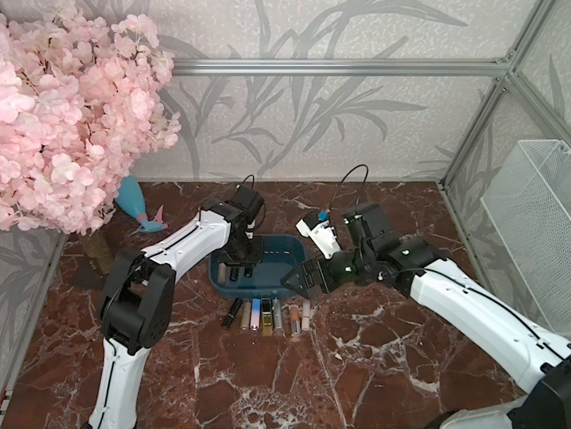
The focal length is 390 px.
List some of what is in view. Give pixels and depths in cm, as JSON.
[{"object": "gold black lipstick tube", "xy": [266, 303], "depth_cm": 95.1}, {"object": "blue pink lipstick tube", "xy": [255, 304], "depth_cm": 94.8}, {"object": "beige slim lipstick tube", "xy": [245, 314], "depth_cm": 93.7}, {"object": "brown artificial tree trunk", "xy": [95, 244], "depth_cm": 91.9}, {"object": "silver grey lipstick tube", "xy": [276, 307], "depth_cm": 94.4}, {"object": "pink clear lip gloss", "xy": [294, 310], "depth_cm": 94.2}]
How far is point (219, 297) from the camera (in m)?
0.976
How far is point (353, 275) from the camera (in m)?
0.673
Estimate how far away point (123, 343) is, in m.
0.579
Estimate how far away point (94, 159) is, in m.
0.593
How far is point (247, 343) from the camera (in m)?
0.907
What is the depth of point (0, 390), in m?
0.883
